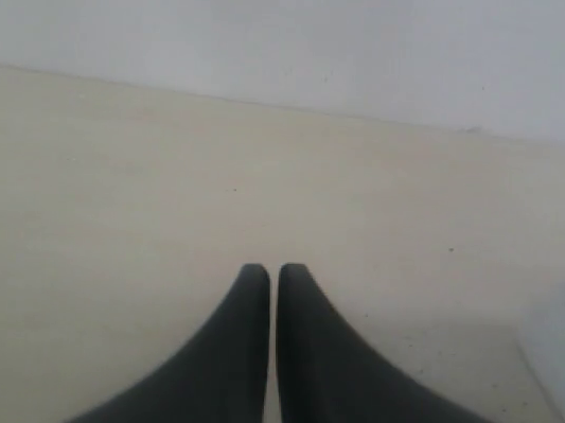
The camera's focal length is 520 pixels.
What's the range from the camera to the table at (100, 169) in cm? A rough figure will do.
roughly 49cm
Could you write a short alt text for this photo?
Two dark gripper fingers point out over a bare, pale tan surface.
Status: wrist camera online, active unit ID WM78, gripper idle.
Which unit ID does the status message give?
Unit ID WM78
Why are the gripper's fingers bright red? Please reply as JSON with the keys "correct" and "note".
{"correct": false, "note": "The gripper's fingers are dark grey or black, not bright red."}
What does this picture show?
It shows a mostly empty light tan surface with a few tiny dark specks, a pale whitish area behind it, two dark gripper fingers at the bottom and part of a whitish object at the right edge.
